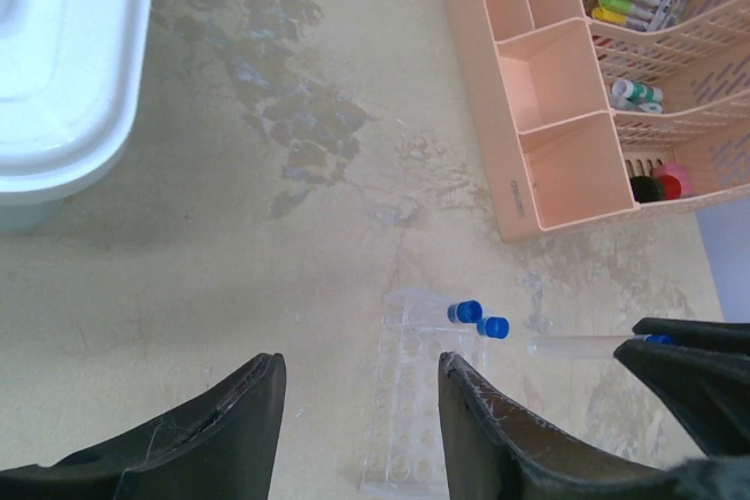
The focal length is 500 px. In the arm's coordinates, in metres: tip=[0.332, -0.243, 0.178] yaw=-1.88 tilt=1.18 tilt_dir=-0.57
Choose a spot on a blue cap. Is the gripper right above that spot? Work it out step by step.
Blue cap: pixel (492, 327)
Going straight down, the gripper lands at: (218, 387)
Offset right in the image ≈ 0.131 m
Offset up in the image ≈ 0.036 m
Image right, in the arm's axes = (cos(yaw), sin(yaw)) = (cos(-1.88), sin(-1.88)) = (-0.304, -0.953)
Image up, in the arm's axes = (-sin(yaw), cos(yaw)) = (0.953, -0.304)
Move = offset right * image right + offset up * image up = 0.131 * (-0.304, -0.953) + 0.036 * (0.953, -0.304) = (-0.006, -0.136) m
Target = tip + move = (0.332, -0.243) + (-0.006, -0.136) = (0.326, -0.379) m
Length of the move = sqrt((-0.006)^2 + (-0.136)^2) = 0.136 m
Lined up (within 0.02 m)? 0.136 >= 0.02, so no
